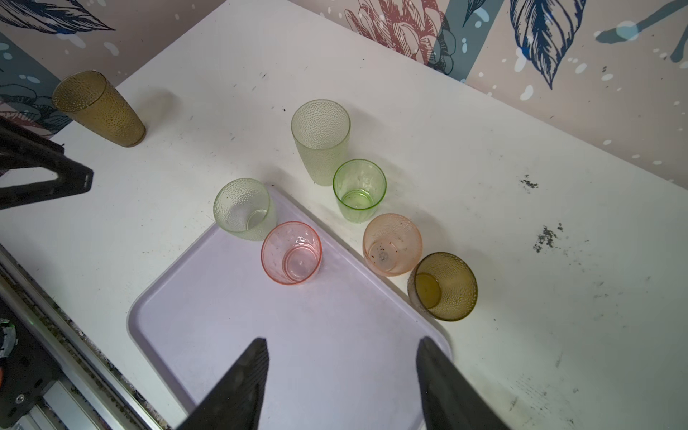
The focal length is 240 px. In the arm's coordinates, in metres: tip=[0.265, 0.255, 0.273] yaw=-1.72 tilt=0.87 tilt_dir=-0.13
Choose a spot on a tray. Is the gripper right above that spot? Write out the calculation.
Tray: pixel (342, 332)
Spot straight below the gripper: (345, 330)
Gap right in the image ≈ -0.005 m
Gap up in the image ≈ -0.003 m
Image right, in the arm's axes = (cos(yaw), sin(yaw)) = (cos(-1.72), sin(-1.72)) = (-0.149, -0.989)
Image up, in the arm's axes = (-sin(yaw), cos(yaw)) = (0.989, -0.149)
Move = gap right * image right + gap up * image up = -0.005 * (-0.149, -0.989) + (-0.003) * (0.989, -0.149) = (-0.002, 0.005) m
New position = tip + move = (0.265, 0.255) + (-0.002, 0.005) = (0.263, 0.260) m
Length of the move = sqrt((-0.002)^2 + 0.005^2) = 0.005 m
Lined up (within 0.02 m)? 0.005 < 0.02, so yes
